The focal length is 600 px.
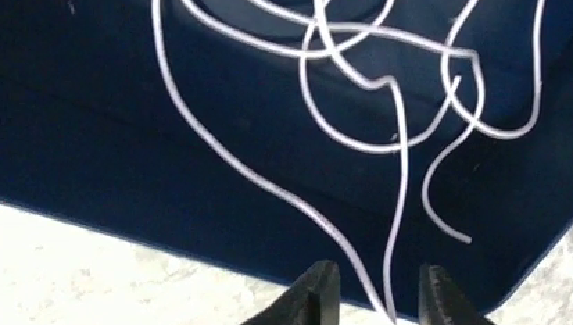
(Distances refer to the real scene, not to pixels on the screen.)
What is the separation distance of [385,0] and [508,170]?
0.067m

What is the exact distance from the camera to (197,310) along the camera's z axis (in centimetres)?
24.4

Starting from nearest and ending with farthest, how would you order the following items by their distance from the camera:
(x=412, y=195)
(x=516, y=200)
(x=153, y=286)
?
(x=516, y=200), (x=412, y=195), (x=153, y=286)

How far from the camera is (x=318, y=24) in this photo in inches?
7.15

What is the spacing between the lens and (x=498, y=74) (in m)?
0.194

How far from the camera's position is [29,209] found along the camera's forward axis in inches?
5.65

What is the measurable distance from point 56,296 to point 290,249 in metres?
0.107

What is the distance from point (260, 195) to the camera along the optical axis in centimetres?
19.4

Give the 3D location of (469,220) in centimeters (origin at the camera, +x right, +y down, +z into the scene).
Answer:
(6.3, 2.0, 19.9)

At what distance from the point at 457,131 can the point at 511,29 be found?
0.038 metres

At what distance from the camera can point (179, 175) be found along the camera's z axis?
18.2 cm

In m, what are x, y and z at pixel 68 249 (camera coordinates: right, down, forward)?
(-0.074, 0.031, 0.225)

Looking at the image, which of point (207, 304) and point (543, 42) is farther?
point (207, 304)

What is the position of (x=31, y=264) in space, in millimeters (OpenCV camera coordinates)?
(-87, 36, 228)

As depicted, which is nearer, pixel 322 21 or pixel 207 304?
pixel 322 21

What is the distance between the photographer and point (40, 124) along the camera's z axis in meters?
0.175

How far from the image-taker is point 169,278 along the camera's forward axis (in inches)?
9.25

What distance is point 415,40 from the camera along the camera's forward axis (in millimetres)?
188

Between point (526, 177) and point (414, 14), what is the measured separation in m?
0.061

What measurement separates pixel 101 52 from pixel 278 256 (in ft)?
0.255

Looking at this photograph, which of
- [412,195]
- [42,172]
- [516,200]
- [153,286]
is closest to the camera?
[42,172]

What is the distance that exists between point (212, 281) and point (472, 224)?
102 millimetres

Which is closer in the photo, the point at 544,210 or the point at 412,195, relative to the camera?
the point at 544,210
